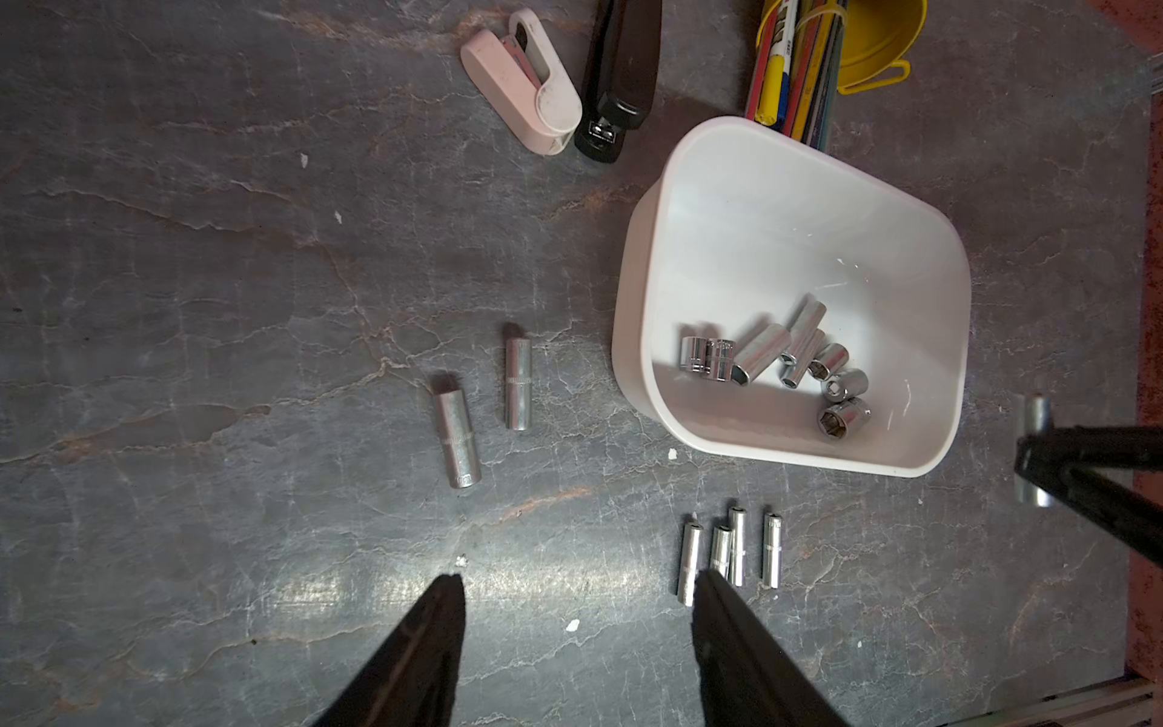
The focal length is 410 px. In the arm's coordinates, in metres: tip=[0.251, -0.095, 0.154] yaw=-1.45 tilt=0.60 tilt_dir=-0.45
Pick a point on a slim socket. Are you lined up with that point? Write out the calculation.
Slim socket: at (518, 346)
Going straight down, the gripper lands at: (488, 462)
Gap right in the picture: about 0.014 m
Gap up in the picture: about 0.061 m
Picture right, in the arm's axes = (cos(yaw), sin(yaw)) = (cos(-1.45), sin(-1.45)) = (0.121, -0.993)
Picture up, in the arm's axes = (-sin(yaw), cos(yaw)) = (0.993, 0.121)
Move = gap right * picture right + gap up * picture up = 0.014 * (0.121, -0.993) + 0.061 * (0.993, 0.121) = (0.062, -0.007) m
New position = tip + move = (0.251, -0.095) + (0.062, -0.007) = (0.313, -0.102) m
Length of the move = sqrt(0.062^2 + (-0.007)^2) = 0.062 m
Lined up (within 0.02 m)? 0.062 >= 0.02, so no
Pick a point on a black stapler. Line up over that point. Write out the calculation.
Black stapler: at (627, 28)
Going straight down, the gripper lands at: (488, 462)
Gap right in the picture: about 0.066 m
Gap up in the picture: about 0.220 m
Picture right, in the arm's axes = (cos(yaw), sin(yaw)) = (cos(-1.45), sin(-1.45)) = (0.121, -0.993)
Picture up, in the arm's axes = (-sin(yaw), cos(yaw)) = (0.993, 0.121)
Move = gap right * picture right + gap up * picture up = 0.066 * (0.121, -0.993) + 0.220 * (0.993, 0.121) = (0.226, -0.039) m
New position = tip + move = (0.251, -0.095) + (0.226, -0.039) = (0.477, -0.134) m
Length of the move = sqrt(0.226^2 + (-0.039)^2) = 0.229 m
Already lined up (within 0.02 m)? 0.229 >= 0.02, so no
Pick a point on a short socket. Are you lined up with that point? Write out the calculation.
Short socket: at (845, 415)
Going straight down, the gripper lands at: (488, 462)
Gap right in the picture: about 0.258 m
Gap up in the picture: about 0.018 m
Picture right, in the arm's axes = (cos(yaw), sin(yaw)) = (cos(-1.45), sin(-1.45)) = (0.121, -0.993)
Picture up, in the arm's axes = (-sin(yaw), cos(yaw)) = (0.993, 0.121)
Move = gap right * picture right + gap up * picture up = 0.258 * (0.121, -0.993) + 0.018 * (0.993, 0.121) = (0.049, -0.254) m
New position = tip + move = (0.251, -0.095) + (0.049, -0.254) = (0.300, -0.349) m
Length of the move = sqrt(0.049^2 + (-0.254)^2) = 0.259 m
Lined up (within 0.02 m)? 0.259 >= 0.02, so no
